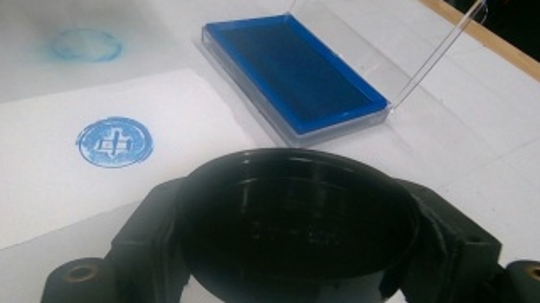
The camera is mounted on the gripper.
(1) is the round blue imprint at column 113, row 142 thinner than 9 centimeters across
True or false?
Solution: True
